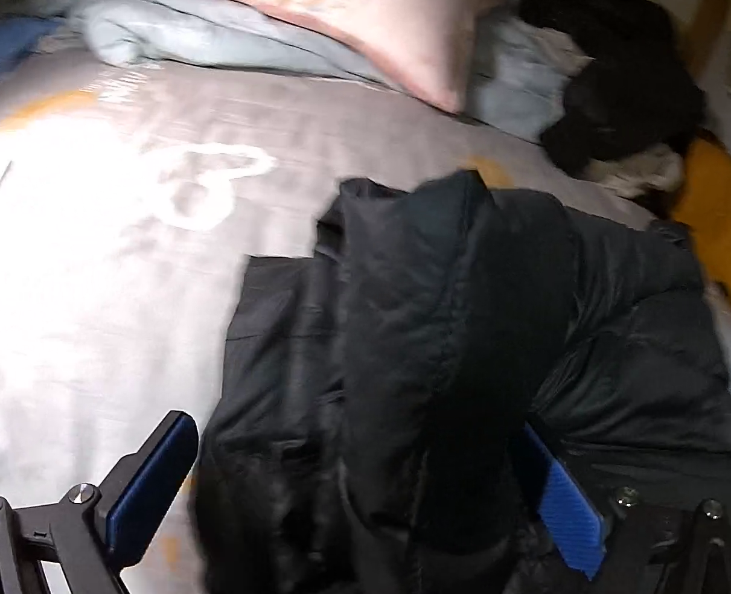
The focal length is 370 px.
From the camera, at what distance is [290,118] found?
404mm

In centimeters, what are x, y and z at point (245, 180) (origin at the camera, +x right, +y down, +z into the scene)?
(-10.4, -10.3, 30.4)

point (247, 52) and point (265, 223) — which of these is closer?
point (265, 223)

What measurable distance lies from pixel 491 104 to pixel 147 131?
52.5 cm

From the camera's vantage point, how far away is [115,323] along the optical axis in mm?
178

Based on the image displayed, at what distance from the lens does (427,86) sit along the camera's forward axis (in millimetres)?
459

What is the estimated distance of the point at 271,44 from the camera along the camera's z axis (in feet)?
1.487

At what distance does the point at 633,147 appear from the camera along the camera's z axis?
491mm

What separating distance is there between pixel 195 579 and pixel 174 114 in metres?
0.447

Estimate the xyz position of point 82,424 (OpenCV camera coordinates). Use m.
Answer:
(-0.138, 0.062, 0.135)

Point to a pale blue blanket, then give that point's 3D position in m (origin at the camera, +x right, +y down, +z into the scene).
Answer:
(204, 35), at (-0.237, -0.402, 0.422)

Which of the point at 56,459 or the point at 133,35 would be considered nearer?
the point at 56,459

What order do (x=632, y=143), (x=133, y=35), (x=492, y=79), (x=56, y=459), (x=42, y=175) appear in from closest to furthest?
1. (x=56, y=459)
2. (x=42, y=175)
3. (x=133, y=35)
4. (x=632, y=143)
5. (x=492, y=79)

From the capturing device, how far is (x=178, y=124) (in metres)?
0.347

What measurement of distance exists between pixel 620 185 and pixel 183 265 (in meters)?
0.723

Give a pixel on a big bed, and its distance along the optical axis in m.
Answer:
(49, 340), 0.152 m

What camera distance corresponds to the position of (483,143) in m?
0.502

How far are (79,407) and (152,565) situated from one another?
0.283 feet

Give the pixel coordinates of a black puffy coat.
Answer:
[446,363]

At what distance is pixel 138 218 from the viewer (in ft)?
0.779
